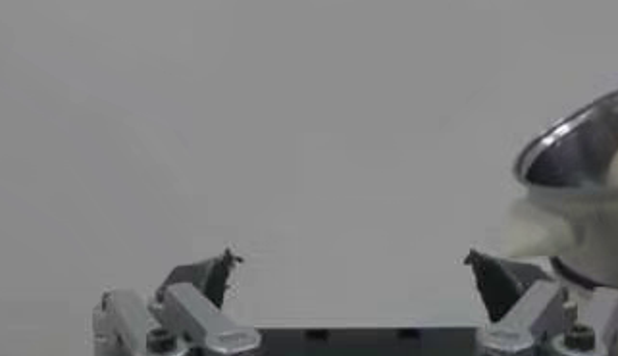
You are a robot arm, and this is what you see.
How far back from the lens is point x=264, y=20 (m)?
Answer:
0.684 m
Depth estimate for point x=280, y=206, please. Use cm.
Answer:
72.0 cm
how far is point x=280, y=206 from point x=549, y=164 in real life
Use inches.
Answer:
12.2 in
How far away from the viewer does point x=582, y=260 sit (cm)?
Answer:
42.2 cm
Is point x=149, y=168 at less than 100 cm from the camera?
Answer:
yes
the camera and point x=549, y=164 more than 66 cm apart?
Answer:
no
